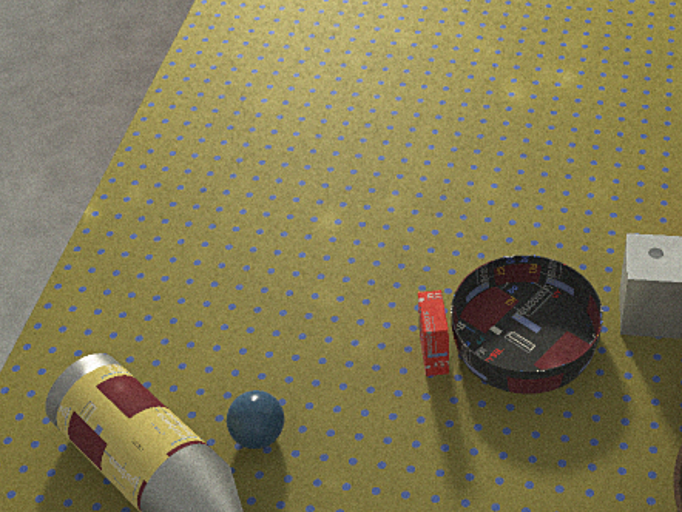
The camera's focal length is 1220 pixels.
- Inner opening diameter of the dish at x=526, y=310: 11.7 centimeters
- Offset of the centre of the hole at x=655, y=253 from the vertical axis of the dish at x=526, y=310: 10.6 centimeters
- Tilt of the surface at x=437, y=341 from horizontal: 90°
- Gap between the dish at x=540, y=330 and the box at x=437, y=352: 0.6 centimeters
